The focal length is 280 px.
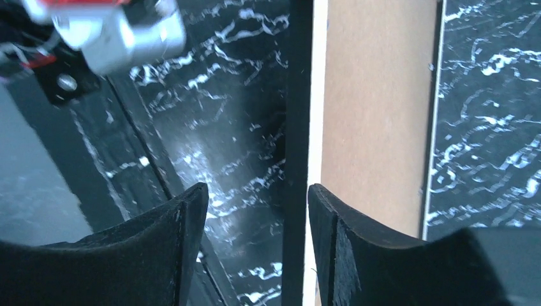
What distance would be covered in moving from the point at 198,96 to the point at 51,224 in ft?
0.925

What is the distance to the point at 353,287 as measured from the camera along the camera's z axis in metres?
0.073

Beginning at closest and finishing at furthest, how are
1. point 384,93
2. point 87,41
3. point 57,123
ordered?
point 87,41 → point 384,93 → point 57,123

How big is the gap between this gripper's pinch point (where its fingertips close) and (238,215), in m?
0.285

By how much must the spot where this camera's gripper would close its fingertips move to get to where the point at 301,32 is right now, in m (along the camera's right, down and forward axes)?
(0.027, -0.094, 0.021)

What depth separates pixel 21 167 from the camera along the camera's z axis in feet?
1.256

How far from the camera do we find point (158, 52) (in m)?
0.095

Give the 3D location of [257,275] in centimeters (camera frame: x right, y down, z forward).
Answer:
(-2.1, 18.9, 43.5)

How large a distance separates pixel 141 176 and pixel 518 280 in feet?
1.415

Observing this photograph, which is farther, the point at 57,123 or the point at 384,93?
the point at 57,123

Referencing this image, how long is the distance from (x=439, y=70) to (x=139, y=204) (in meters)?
0.500

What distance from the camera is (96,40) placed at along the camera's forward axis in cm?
9.4

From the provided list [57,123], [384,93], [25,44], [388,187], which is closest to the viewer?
[384,93]

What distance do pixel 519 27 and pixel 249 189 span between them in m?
0.493

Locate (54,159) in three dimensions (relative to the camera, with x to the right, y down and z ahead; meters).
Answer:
(-0.305, 0.005, 0.386)

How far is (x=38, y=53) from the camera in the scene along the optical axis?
1.199ft

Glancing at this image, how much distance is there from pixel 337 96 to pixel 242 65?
0.728ft

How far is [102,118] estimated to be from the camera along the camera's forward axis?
388 mm

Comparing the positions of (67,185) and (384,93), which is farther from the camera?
(67,185)

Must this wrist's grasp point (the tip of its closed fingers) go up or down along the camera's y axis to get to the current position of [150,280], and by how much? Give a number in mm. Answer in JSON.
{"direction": "down", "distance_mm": 17}

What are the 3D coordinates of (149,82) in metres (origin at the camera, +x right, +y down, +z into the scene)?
(-0.171, -0.103, 0.388)

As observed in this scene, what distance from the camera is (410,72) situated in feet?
1.123

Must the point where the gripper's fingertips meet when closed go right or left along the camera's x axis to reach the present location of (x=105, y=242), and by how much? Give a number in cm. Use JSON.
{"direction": "left", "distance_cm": 3.3}

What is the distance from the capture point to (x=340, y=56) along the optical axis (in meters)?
0.213

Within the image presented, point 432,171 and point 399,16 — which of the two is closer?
point 399,16

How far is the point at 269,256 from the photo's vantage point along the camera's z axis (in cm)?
43.3

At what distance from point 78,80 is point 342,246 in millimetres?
432
